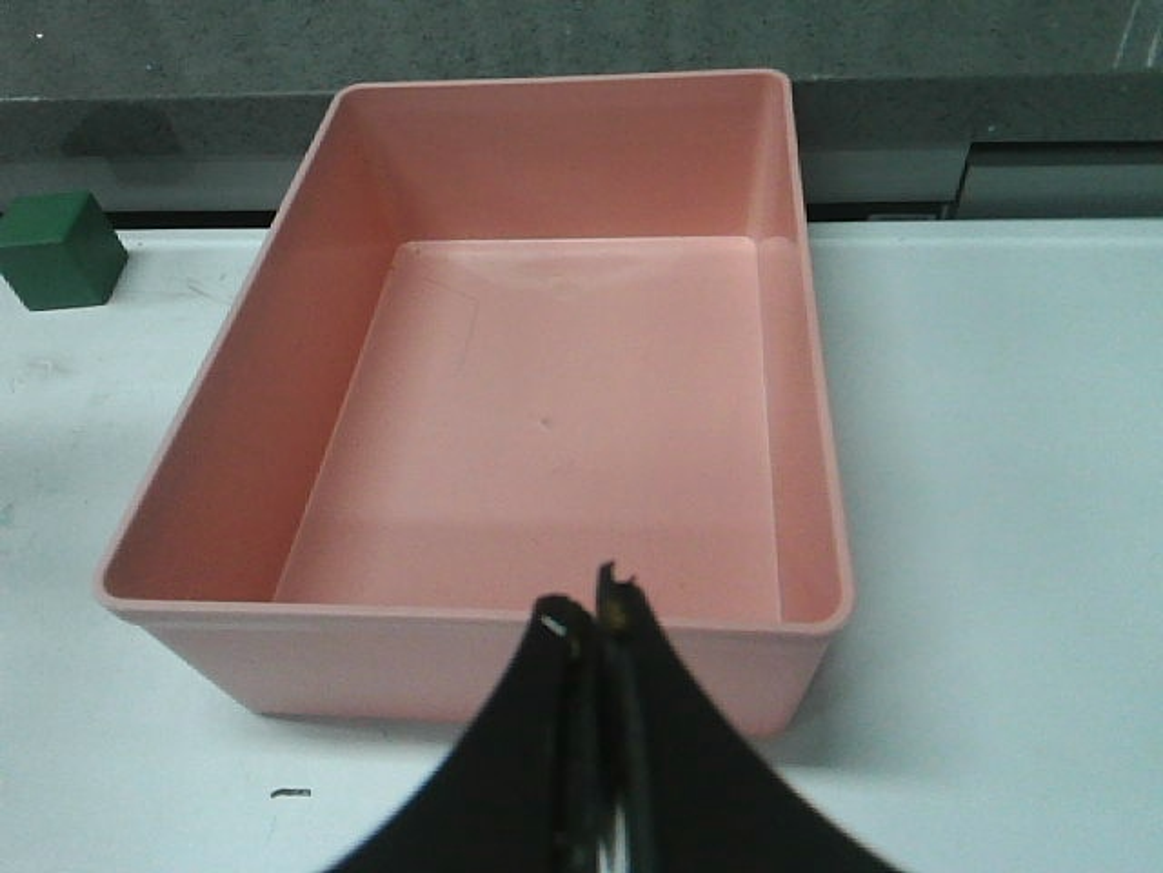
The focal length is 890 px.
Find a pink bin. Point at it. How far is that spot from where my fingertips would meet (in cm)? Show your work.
Where the fingertips would meet: at (598, 661), depth ~ 11.7 cm
Pink bin: at (515, 359), depth ~ 47.9 cm
Forward = object depth - fingertip depth = 47.9 - 11.7 = 36.2 cm
Right of the fingertips ~ -3.5 cm
Down from the fingertips ~ -6.2 cm
Straight-line distance = sqrt(forward**2 + right**2 + down**2) = sqrt(36.2**2 + (-3.5)**2 + (-6.2)**2) = 36.9 cm
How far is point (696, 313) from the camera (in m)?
0.490
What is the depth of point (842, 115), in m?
0.482
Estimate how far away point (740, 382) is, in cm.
45.3
